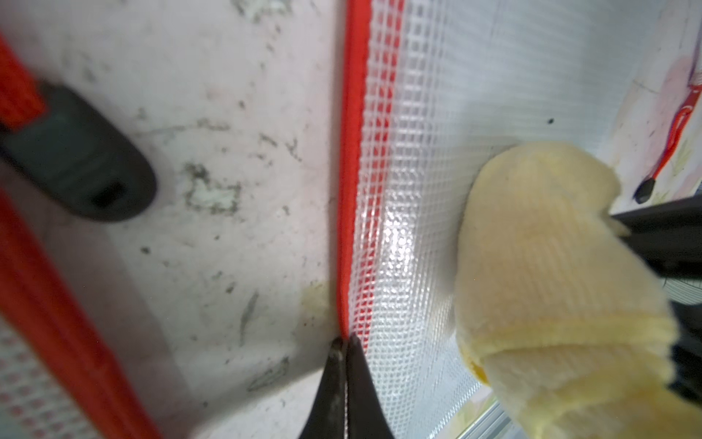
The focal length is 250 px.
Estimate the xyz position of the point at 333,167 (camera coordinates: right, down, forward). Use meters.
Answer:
(-0.003, -0.012, 0.064)

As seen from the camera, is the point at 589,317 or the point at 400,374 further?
the point at 400,374

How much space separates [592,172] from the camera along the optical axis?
0.082 meters

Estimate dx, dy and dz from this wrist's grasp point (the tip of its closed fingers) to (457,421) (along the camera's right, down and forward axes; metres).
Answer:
(0.087, 0.101, 0.096)

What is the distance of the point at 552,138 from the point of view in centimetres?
10.5

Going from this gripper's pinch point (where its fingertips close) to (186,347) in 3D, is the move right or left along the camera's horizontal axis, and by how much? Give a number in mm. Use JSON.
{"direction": "left", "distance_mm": 41}

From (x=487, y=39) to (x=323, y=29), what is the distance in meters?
0.050

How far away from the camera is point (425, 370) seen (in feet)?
0.438

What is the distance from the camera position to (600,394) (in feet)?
0.197

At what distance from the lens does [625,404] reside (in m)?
0.058

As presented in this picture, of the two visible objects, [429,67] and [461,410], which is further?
[461,410]

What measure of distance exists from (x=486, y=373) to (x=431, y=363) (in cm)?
5.9

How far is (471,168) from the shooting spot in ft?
0.287

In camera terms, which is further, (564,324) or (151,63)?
(564,324)

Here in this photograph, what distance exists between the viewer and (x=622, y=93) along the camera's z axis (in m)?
0.125

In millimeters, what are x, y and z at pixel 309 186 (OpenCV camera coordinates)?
(-9, -7, 63)

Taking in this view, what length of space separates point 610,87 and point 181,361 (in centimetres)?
19.6

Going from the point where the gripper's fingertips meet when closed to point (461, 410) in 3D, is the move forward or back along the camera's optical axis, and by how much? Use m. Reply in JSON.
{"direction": "forward", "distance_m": 0.092}

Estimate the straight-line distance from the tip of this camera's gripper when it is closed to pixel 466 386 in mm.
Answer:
132

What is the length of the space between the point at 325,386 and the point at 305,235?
4.1 cm

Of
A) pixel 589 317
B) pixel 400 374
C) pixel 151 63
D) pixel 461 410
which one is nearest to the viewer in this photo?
pixel 151 63

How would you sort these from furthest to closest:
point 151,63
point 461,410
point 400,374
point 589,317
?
point 461,410
point 400,374
point 589,317
point 151,63

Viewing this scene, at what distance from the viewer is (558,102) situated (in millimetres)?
97

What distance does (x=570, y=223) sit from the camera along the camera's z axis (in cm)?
7.3

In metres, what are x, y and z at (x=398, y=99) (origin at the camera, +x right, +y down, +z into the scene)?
(0.014, -0.028, 0.064)

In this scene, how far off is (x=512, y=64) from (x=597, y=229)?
0.053 metres

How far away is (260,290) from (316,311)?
22 millimetres
